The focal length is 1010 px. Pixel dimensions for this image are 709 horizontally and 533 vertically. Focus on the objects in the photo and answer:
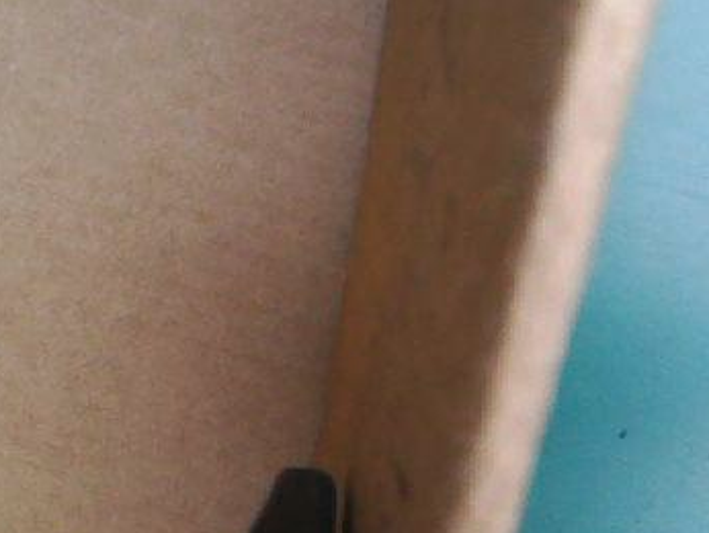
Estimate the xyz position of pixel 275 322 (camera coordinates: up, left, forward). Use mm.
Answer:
(-9, 13, 160)

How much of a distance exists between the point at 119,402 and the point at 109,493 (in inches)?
0.63

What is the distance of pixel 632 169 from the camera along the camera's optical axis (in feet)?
0.51

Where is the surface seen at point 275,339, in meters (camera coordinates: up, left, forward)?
(-0.012, 0.013, 0.161)

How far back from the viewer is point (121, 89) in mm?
157

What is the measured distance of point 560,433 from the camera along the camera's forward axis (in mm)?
163

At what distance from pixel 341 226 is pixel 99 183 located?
3.9 centimetres

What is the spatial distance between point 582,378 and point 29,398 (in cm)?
9.1

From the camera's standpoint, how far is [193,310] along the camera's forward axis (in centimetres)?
16.2

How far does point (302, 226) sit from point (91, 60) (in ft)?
0.14

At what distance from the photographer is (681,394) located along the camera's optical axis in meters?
0.16

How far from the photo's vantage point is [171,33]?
154 mm

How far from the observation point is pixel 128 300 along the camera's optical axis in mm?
163

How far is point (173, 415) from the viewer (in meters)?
0.17

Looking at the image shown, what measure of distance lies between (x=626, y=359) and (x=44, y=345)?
3.70 inches

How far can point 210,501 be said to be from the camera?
0.17m

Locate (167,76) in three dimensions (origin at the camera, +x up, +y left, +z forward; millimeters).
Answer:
(29, 29, 155)

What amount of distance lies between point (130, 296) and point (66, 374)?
0.058ft
